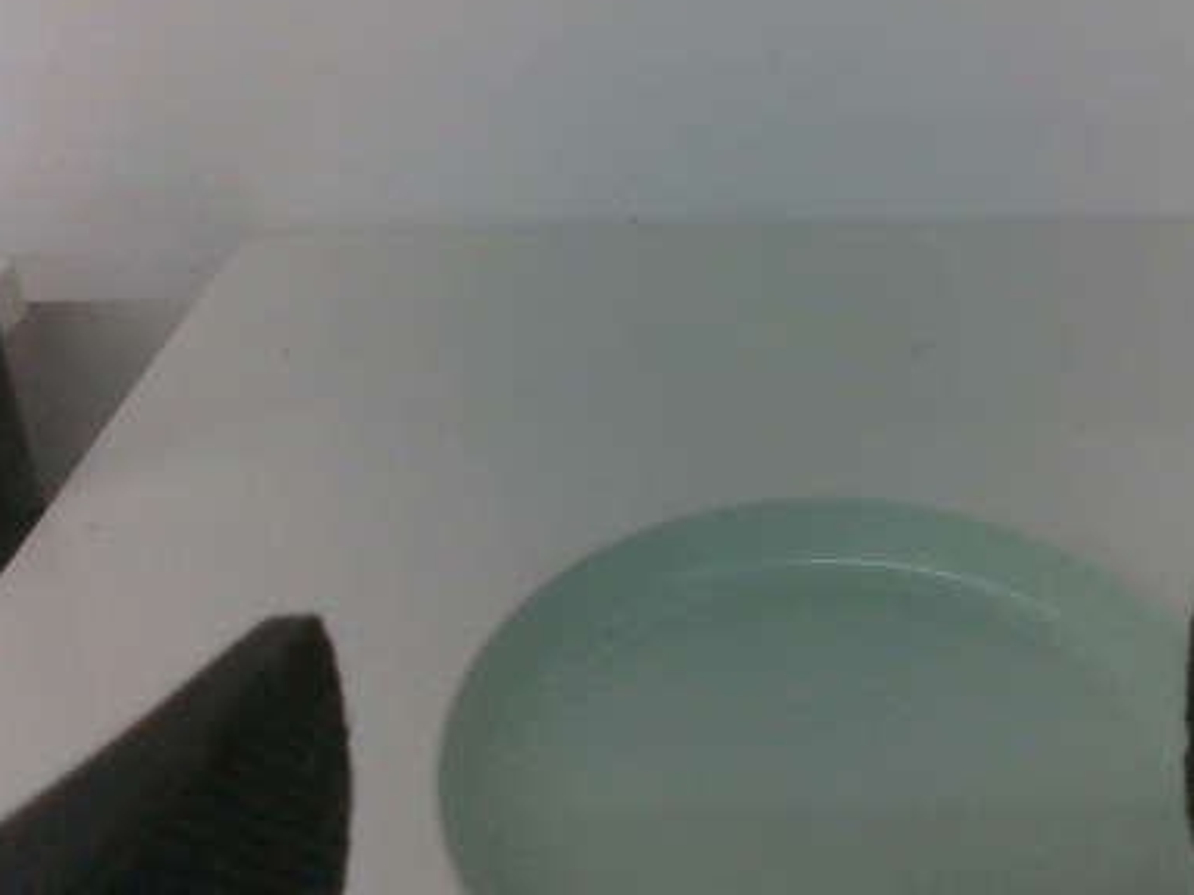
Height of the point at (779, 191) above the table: 18 millimeters.
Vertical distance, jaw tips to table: 167 millimeters.
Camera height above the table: 246 millimeters.
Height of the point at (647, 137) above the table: 45 millimeters.
